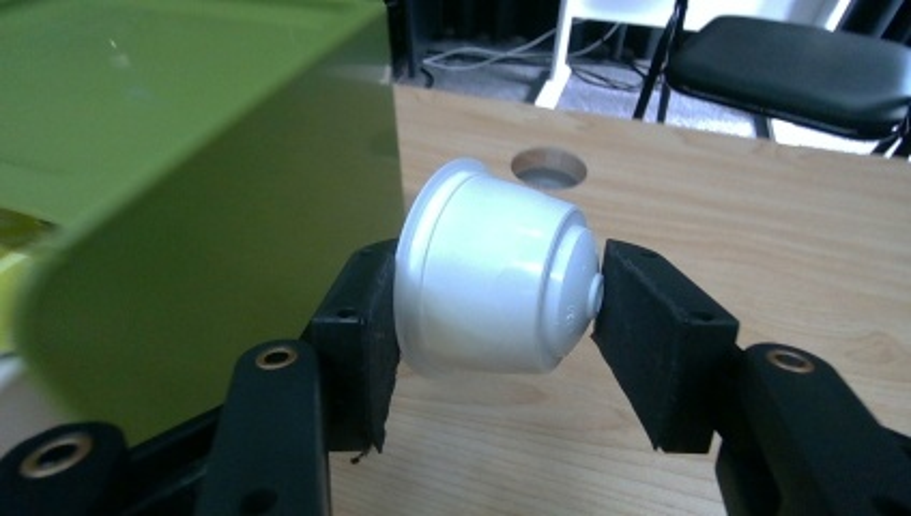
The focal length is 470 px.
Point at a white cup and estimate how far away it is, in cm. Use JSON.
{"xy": [497, 278], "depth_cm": 8.9}
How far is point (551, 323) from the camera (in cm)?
8.9
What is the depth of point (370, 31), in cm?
15.1
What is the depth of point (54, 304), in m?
0.07
